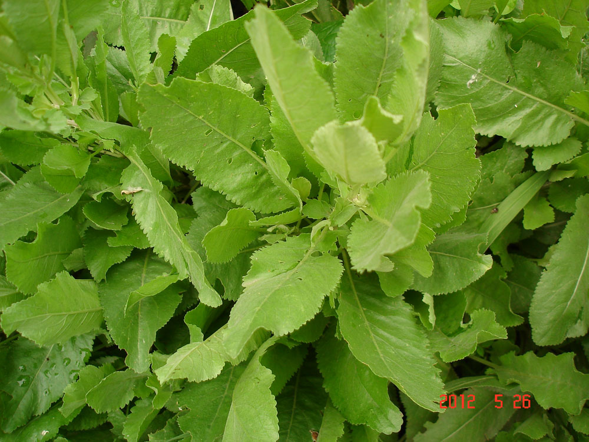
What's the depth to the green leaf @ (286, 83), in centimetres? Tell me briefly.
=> In camera coordinates, the green leaf @ (286, 83) has a depth of 29.0 cm.
